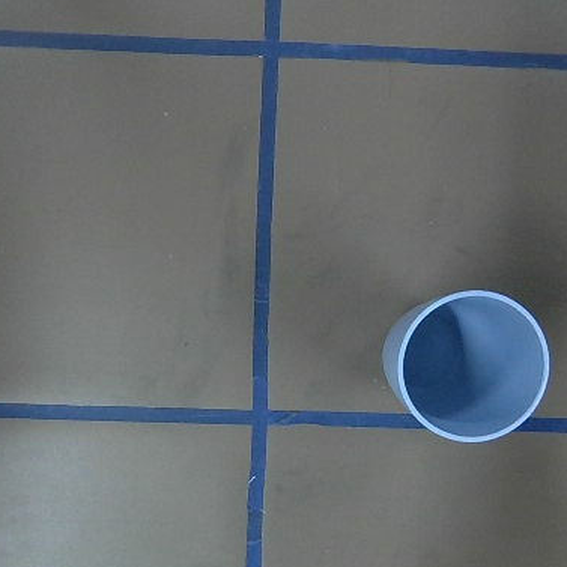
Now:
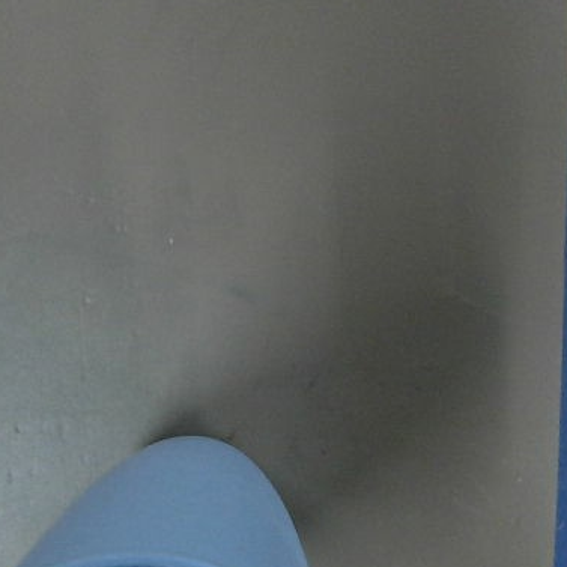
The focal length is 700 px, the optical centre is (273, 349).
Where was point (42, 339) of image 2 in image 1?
[363, 266]
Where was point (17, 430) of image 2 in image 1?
[344, 312]
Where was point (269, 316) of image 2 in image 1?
[473, 263]
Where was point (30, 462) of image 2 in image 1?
[348, 329]
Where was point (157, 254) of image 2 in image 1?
[422, 229]
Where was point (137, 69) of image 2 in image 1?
[422, 145]
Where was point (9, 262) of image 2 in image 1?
[352, 228]
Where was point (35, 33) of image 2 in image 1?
[378, 126]
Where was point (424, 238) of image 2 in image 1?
[548, 230]
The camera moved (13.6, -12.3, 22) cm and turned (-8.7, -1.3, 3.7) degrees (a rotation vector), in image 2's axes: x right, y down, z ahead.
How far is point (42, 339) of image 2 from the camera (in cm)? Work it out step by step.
In image 1: (363, 266)
Lens distortion: small
Corrected for the turn = (363, 266) rotated by (8.7, 1.3, -3.7) degrees = (373, 149)
Shift in x = 373 - 42 = 331 px
Pixels from centre = 373 - 273 = 100 px
Depth = (focal length · move right - pixels from centre · move ahead) / shift = (700 · 13.6 - 100 · 22) / 331 = (9520 - 2200) / 331 = 7320 / 331 = 22.1 cm
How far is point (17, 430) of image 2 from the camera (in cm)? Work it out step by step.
In image 1: (344, 312)
Lens distortion: small
Corrected for the turn = (344, 312) rotated by (8.7, 1.3, -3.7) degrees = (356, 198)
Shift in x = 356 - 17 = 339 px
Pixels from centre = 356 - 273 = 83 px
Depth = (focal length · move right - pixels from centre · move ahead) / shift = (700 · 13.6 - 83 · 22) / 339 = (9520 - 1826) / 339 = 7694 / 339 = 22.7 cm
